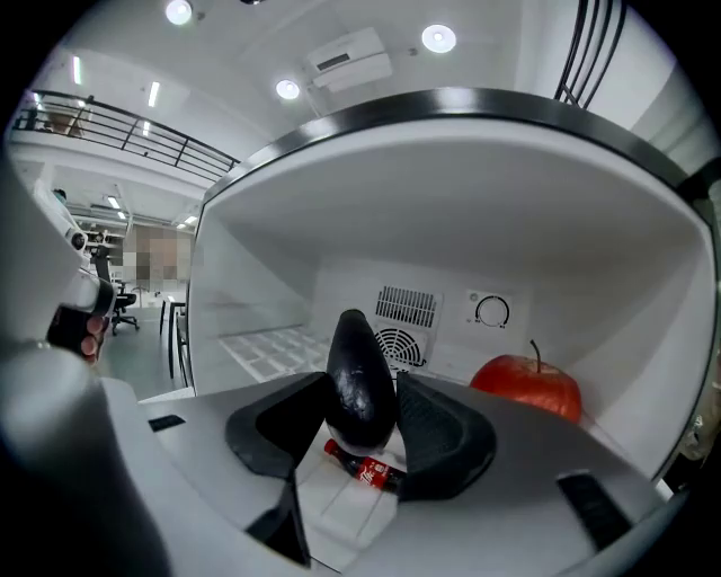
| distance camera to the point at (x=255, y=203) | 4.6 inches. |
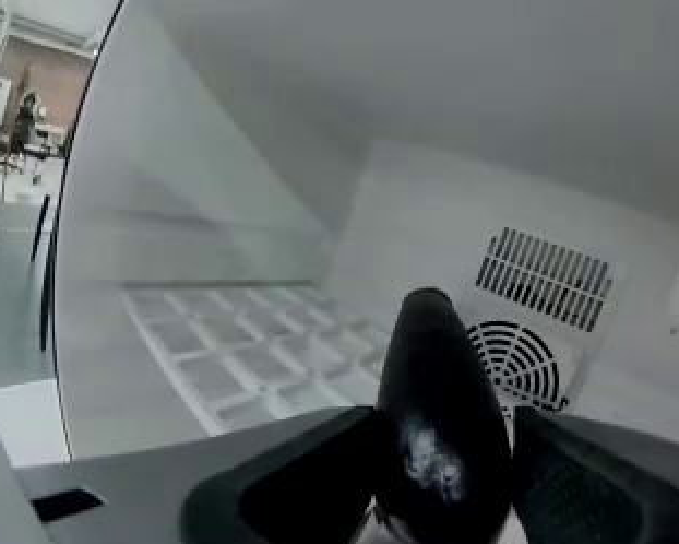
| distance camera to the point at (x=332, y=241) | 11.7 inches. |
